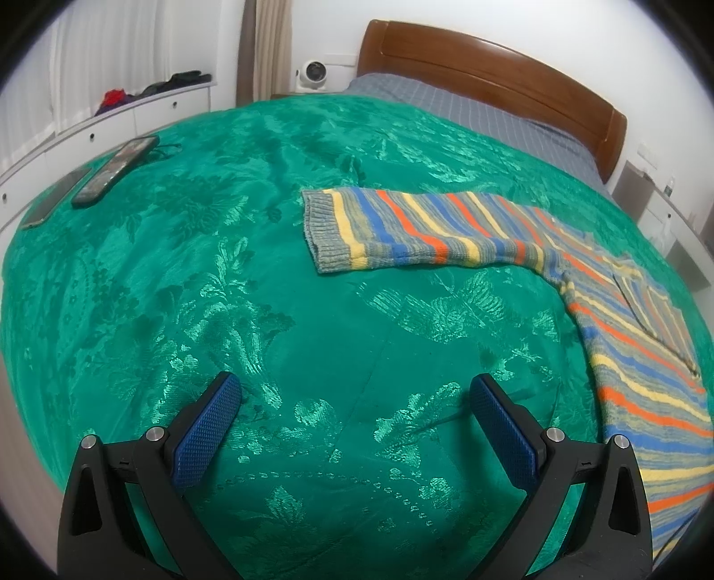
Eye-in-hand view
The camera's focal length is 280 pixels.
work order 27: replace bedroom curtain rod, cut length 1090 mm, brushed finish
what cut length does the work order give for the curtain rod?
1090 mm
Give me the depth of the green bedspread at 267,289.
Somewhere near 13.6 centimeters.
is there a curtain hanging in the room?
yes, there's a beige curtain hanging near the back corner.
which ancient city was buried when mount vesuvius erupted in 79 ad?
pompeii was buried by the eruption, along with nearby towns like herculaneum.
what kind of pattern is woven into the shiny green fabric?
a floral, leafy pattern
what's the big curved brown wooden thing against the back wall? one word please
headboard
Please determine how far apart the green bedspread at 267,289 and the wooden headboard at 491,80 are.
~172.8 centimeters
